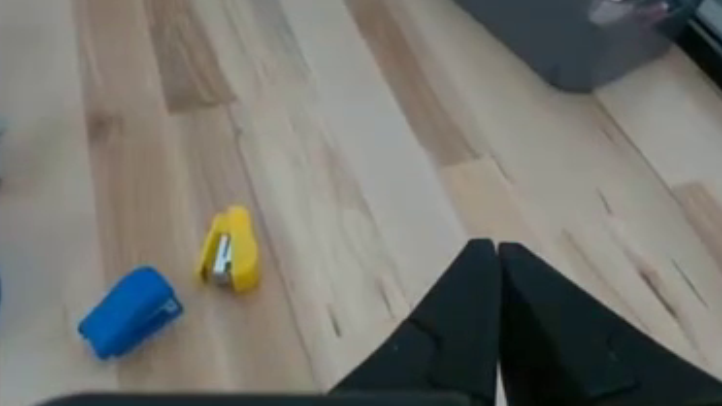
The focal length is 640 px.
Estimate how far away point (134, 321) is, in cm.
26.6
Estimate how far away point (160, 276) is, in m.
0.28
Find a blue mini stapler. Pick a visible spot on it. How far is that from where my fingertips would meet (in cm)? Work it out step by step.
Where the fingertips would meet: at (498, 264), depth: about 10.9 cm
Blue mini stapler: at (140, 304), depth: about 26.7 cm
Ahead = object depth - fingertip depth = 26.7 - 10.9 = 15.8 cm
Right of the fingertips: about -13.6 cm
Down from the fingertips: about 4.4 cm
Straight-line distance = sqrt(ahead^2 + right^2 + down^2) = sqrt(15.8^2 + (-13.6)^2 + 4.4^2) = 21.3 cm
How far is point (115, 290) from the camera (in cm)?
27.0
